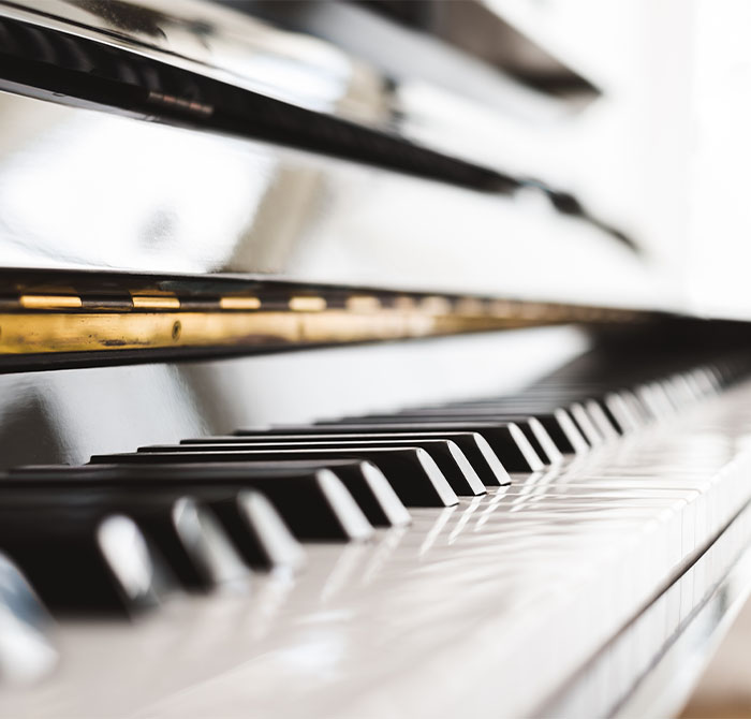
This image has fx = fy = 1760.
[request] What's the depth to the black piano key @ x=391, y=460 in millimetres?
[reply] 387
